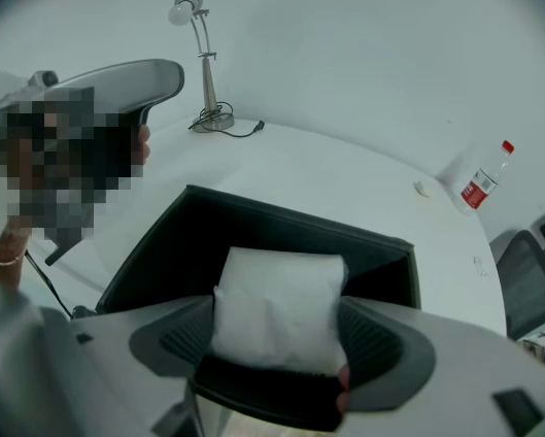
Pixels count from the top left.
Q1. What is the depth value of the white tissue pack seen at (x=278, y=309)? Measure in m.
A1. ~0.081 metres

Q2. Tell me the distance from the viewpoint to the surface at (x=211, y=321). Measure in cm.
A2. ~8.1 centimetres

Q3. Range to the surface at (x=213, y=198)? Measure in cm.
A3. ~12.9 centimetres

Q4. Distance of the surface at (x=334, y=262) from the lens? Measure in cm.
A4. ~9.5 centimetres

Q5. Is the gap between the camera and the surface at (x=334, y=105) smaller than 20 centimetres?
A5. no

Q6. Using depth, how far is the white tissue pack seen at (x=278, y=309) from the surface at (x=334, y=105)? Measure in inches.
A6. ~21.3 inches

